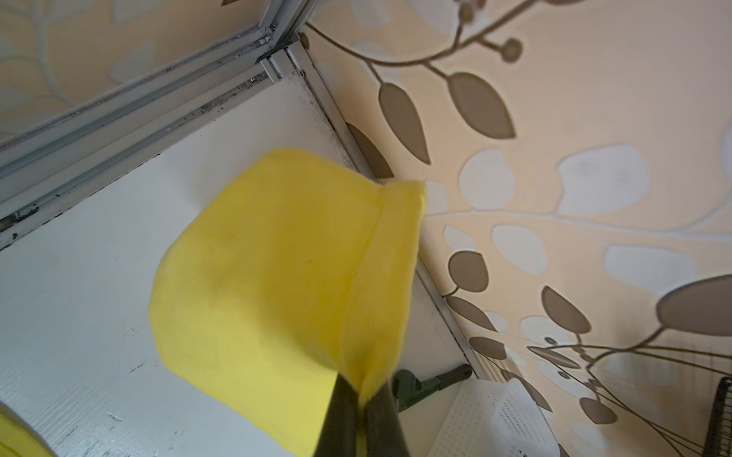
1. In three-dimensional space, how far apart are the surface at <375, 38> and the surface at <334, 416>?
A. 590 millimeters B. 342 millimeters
B
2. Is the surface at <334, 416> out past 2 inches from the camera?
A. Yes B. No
A
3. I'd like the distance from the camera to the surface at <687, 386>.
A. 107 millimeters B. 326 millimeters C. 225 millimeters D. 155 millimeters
B
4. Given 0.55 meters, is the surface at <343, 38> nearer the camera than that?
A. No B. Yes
B
